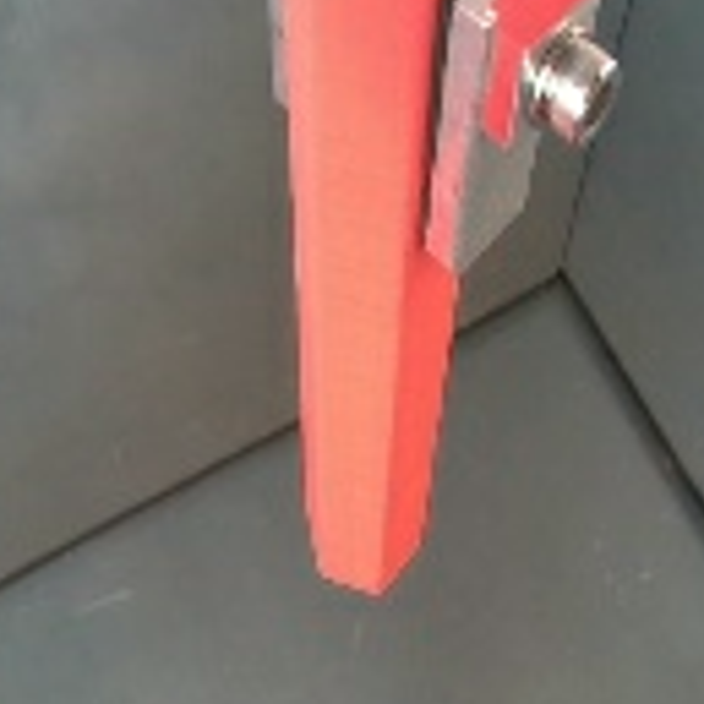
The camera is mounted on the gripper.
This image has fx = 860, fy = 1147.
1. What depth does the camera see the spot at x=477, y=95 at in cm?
approx. 12 centimeters
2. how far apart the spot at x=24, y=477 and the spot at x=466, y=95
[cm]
approx. 34 centimeters
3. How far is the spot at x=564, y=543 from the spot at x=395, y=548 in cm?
approx. 23 centimeters
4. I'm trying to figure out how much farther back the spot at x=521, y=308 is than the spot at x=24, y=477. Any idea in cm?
approx. 8 centimeters
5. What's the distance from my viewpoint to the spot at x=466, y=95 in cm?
approx. 12 centimeters
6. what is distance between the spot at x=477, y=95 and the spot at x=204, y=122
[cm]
approx. 31 centimeters
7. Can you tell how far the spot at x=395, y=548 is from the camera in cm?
approx. 22 centimeters
